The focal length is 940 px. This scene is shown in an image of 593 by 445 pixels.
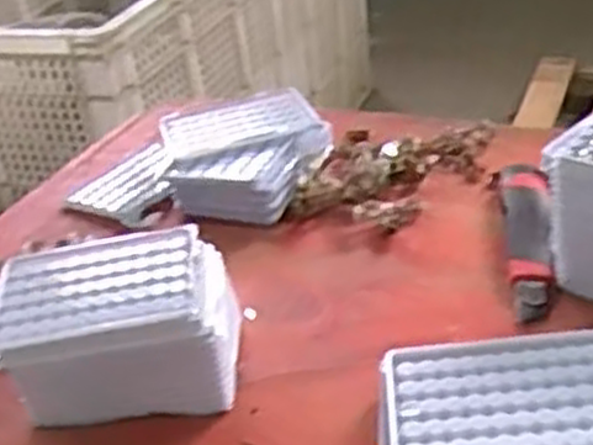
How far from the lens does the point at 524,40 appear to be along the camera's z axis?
252.6cm

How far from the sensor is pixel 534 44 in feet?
8.255

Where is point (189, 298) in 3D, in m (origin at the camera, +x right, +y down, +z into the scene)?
(-0.065, 0.046, 0.564)

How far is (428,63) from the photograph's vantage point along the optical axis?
2.491 metres

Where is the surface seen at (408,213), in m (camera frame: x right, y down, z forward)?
(0.087, -0.007, 0.731)

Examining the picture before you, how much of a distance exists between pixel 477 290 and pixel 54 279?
283 mm

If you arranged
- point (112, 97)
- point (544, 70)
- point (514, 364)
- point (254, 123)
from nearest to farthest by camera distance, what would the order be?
point (514, 364) < point (254, 123) < point (112, 97) < point (544, 70)

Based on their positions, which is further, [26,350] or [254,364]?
[254,364]

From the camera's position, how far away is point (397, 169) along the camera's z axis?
2.567ft

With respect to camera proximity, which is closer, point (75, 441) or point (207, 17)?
point (75, 441)

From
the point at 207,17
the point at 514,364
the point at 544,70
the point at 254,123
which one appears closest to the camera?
the point at 514,364

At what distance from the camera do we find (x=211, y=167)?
785mm

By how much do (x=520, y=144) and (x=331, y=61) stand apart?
3.690 ft

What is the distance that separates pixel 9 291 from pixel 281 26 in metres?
1.139

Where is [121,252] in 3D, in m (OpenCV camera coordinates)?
(-0.114, 0.019, 0.609)

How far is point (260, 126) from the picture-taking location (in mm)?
808

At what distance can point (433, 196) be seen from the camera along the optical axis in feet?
2.479

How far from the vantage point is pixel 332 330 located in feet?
2.092

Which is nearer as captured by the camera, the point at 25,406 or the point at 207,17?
the point at 25,406

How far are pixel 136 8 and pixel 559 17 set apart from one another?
5.318 feet

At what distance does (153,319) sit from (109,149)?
0.415m

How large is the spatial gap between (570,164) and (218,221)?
291 millimetres

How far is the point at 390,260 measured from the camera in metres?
0.691
